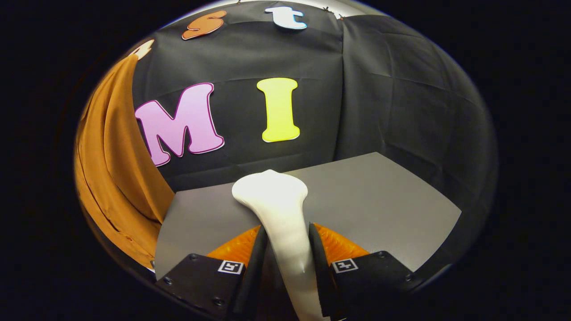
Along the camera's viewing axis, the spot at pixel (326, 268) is 6.9 cm out.
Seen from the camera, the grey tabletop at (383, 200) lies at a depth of 18.8 cm.
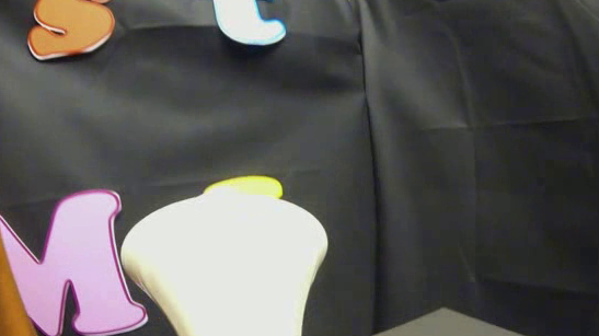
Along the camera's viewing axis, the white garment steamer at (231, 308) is 12.0 cm out.
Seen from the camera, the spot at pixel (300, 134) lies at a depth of 83.6 cm.
